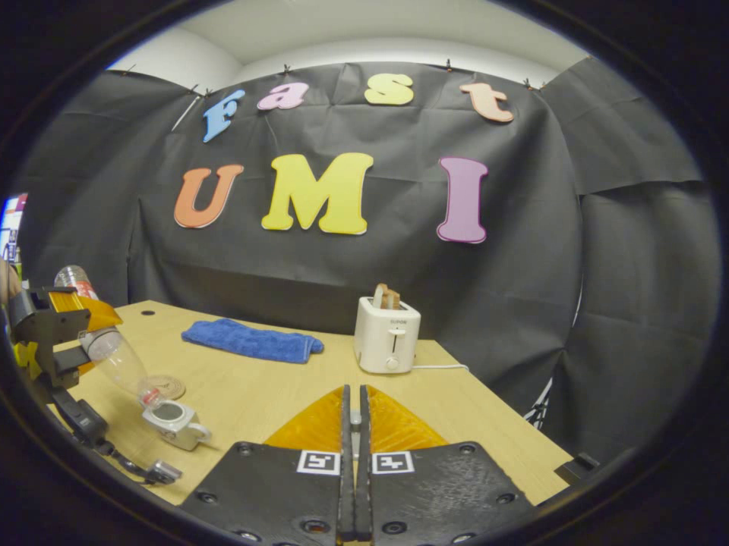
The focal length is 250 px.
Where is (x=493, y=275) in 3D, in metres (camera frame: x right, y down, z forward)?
(0.382, 0.007, 0.647)

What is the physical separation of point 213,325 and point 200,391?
0.323 m

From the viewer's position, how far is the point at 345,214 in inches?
28.88

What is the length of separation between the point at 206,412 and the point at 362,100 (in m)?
1.148

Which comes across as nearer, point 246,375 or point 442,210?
point 246,375

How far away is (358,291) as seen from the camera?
743mm

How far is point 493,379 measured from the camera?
2.017 feet

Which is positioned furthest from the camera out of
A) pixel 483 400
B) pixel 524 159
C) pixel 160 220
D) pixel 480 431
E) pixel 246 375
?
pixel 160 220

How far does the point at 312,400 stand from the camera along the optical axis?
0.379 meters

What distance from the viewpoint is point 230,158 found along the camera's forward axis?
775 mm

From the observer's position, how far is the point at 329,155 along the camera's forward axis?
2.408 ft

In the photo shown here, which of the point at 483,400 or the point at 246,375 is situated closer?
the point at 483,400

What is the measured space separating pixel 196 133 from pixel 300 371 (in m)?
1.269

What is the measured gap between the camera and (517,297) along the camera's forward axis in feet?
2.009

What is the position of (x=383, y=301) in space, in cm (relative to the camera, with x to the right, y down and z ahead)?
(4.7, 8.1, 60.6)

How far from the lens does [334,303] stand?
2.478 feet

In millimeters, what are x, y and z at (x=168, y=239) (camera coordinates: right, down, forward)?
(-795, -162, 742)

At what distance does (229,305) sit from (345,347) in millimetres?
447

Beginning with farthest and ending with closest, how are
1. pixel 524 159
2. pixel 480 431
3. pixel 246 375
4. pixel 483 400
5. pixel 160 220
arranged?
pixel 160 220
pixel 524 159
pixel 246 375
pixel 483 400
pixel 480 431

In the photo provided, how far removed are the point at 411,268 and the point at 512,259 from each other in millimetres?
312

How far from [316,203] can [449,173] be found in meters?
0.430

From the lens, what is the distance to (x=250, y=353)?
1.726 ft

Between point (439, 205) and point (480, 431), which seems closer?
point (480, 431)
